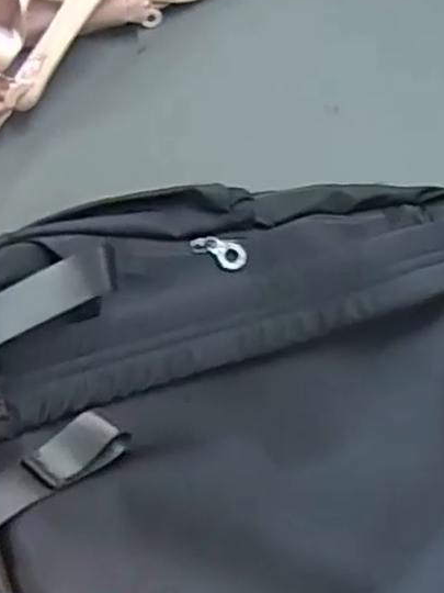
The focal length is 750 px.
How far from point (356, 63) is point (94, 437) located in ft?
1.728

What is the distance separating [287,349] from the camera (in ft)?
1.395

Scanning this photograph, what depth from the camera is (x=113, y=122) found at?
2.218 ft

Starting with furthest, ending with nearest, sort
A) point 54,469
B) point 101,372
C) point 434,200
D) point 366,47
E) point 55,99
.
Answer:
point 366,47 > point 55,99 > point 434,200 > point 101,372 > point 54,469

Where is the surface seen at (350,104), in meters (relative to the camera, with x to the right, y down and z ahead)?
(0.134, -0.199, 0.764)

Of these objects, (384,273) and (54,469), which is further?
(384,273)

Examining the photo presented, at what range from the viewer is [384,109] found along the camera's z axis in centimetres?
76.3

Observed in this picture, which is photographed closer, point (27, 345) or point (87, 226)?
point (27, 345)

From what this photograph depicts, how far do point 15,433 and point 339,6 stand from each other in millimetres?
570

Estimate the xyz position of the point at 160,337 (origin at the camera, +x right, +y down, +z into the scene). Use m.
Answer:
(-0.033, 0.021, 0.415)

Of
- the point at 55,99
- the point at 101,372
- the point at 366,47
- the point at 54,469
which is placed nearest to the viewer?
the point at 54,469

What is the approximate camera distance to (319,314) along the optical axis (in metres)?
0.432

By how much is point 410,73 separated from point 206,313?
0.458m

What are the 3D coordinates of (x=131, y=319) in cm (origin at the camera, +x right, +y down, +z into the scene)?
(-4.9, 1.1, 41.6)

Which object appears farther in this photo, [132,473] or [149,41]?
[149,41]

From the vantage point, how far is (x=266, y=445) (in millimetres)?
376

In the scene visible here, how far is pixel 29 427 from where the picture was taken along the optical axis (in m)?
0.382

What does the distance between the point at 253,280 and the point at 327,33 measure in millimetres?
416

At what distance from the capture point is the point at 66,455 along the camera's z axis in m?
0.368

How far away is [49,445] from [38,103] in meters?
0.367

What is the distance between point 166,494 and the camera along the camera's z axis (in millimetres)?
357

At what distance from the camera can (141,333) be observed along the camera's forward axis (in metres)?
0.413

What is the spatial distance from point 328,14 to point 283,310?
0.446 metres
